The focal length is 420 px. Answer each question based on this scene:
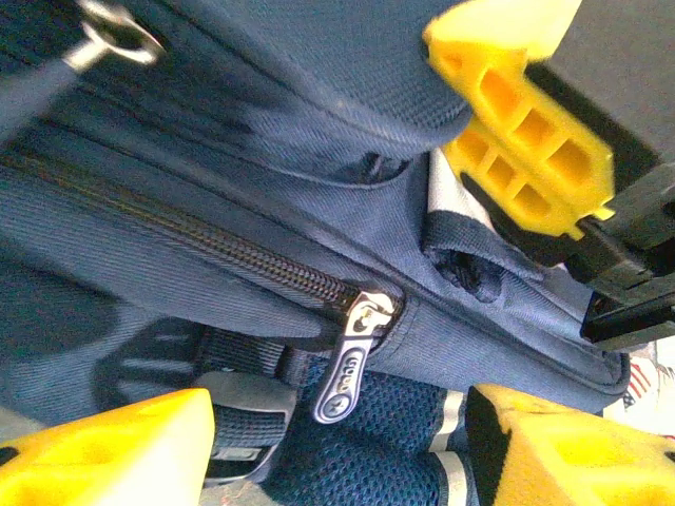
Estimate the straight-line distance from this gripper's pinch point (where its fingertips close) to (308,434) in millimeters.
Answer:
45

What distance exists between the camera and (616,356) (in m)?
0.212

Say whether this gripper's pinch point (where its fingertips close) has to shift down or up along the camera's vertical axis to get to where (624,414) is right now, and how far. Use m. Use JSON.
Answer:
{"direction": "down", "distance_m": 0.092}

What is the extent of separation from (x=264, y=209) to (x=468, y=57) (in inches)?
2.53

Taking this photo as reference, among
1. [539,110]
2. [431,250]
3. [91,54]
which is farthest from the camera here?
[431,250]

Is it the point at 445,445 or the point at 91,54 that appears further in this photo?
the point at 445,445

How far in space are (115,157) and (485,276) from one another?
0.113 m

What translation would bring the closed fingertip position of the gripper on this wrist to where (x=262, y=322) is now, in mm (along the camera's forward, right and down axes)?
(12, -19, -17)

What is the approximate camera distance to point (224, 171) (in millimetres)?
97

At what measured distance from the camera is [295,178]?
0.360 ft

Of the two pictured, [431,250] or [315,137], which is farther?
[431,250]

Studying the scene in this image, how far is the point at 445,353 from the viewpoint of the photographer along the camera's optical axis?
0.439 ft

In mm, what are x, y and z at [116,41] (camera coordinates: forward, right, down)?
(74, -39, -38)

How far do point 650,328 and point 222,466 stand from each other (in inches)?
4.97

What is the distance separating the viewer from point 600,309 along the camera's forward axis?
0.448 ft

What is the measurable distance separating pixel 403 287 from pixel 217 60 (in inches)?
3.00

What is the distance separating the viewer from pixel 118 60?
77 mm

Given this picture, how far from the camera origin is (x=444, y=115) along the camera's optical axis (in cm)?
10.8

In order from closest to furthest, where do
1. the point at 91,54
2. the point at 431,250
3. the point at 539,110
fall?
1. the point at 91,54
2. the point at 539,110
3. the point at 431,250

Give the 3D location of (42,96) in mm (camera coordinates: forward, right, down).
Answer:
(65, -46, -25)

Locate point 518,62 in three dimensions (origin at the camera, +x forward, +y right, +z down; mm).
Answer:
(93, 42, -43)

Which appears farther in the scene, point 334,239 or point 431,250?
point 431,250

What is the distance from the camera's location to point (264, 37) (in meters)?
0.081

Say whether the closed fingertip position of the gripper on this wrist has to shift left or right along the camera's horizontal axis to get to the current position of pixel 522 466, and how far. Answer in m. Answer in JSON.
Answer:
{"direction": "right", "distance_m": 0.028}

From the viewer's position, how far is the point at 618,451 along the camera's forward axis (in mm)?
63

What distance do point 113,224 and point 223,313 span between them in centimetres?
3.2

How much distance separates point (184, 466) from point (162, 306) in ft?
0.113
